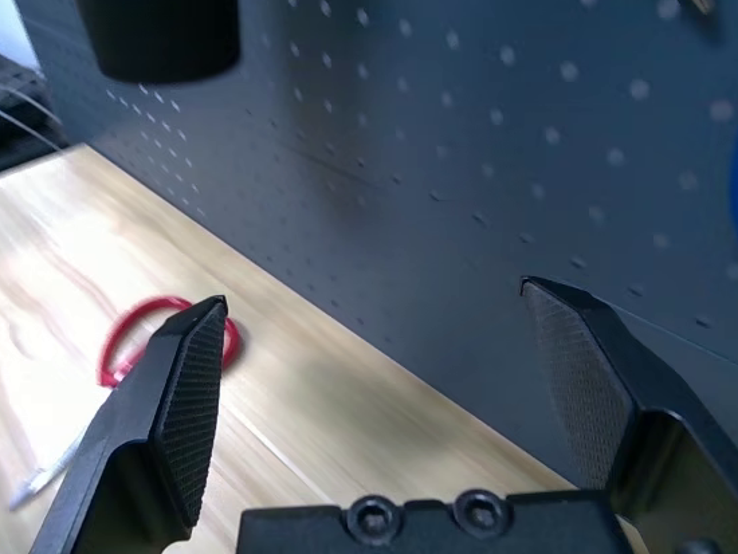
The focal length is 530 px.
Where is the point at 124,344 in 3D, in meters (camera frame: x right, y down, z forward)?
(-0.157, 0.043, 0.332)

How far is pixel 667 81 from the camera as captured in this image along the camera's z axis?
0.514ft

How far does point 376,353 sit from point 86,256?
0.23 m

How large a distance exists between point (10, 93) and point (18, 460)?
56.4cm

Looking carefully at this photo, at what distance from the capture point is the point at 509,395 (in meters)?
0.28

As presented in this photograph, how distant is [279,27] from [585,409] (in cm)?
22.9

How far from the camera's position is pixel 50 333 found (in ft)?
1.10

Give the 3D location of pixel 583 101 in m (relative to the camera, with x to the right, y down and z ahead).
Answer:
(0.070, -0.058, 0.176)

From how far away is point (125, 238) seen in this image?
0.41 m

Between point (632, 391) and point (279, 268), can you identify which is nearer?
point (632, 391)

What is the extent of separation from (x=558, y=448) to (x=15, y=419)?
0.30 metres

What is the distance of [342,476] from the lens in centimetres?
28.4

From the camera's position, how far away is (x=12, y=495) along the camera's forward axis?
0.854 feet

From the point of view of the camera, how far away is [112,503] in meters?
0.07

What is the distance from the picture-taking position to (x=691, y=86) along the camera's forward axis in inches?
6.05

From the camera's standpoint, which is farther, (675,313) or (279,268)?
(279,268)

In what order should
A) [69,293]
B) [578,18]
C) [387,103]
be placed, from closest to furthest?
1. [578,18]
2. [387,103]
3. [69,293]

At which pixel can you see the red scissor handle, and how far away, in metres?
(109, 354), 0.322 metres
